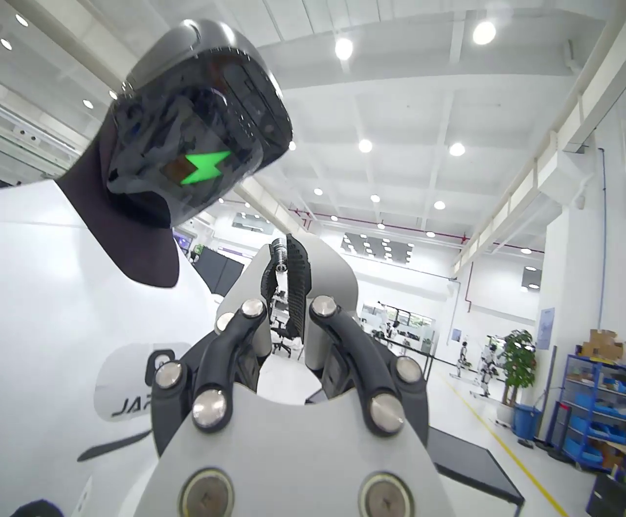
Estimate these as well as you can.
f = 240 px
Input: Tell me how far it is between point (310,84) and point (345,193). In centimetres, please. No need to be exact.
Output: Close to 289 centimetres.
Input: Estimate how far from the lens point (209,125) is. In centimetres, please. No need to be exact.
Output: Depth: 25 centimetres.
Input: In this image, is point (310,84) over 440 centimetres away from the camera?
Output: no
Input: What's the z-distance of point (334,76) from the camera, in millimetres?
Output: Its depth is about 3365 millimetres.
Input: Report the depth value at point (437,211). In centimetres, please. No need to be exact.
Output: 553 centimetres from the camera.
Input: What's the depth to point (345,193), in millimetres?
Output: That's 5993 millimetres.
